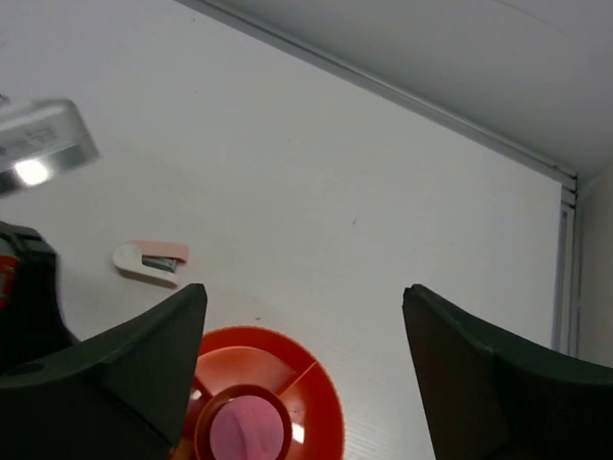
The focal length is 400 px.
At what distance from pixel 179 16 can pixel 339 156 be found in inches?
12.34

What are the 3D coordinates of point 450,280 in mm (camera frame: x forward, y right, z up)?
(481, 173, -61)

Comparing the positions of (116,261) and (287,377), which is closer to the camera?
(287,377)

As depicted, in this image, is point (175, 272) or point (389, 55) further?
point (389, 55)

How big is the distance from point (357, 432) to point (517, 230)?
1.131 feet

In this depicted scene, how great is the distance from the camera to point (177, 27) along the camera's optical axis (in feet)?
1.860

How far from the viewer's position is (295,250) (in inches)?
17.83

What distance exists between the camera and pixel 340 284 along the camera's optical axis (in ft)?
1.468

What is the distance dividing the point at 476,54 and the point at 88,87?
1.702 ft

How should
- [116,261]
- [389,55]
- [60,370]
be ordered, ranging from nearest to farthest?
[60,370], [116,261], [389,55]

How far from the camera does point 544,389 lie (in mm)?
60

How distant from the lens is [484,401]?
8.1cm

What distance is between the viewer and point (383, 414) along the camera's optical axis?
1.296 feet

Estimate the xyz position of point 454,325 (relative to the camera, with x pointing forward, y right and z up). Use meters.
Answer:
(0.098, 0.036, -0.024)

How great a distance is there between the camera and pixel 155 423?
0.098 meters

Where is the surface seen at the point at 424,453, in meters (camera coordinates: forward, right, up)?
(0.387, 0.116, -0.219)

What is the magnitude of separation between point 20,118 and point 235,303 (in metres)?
0.290

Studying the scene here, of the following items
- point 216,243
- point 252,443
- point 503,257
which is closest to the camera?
point 252,443

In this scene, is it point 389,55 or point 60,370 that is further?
point 389,55

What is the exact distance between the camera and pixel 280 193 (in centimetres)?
48.2

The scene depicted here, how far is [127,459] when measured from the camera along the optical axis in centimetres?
8.3

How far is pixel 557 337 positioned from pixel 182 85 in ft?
1.884

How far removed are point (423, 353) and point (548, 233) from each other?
52.2 cm
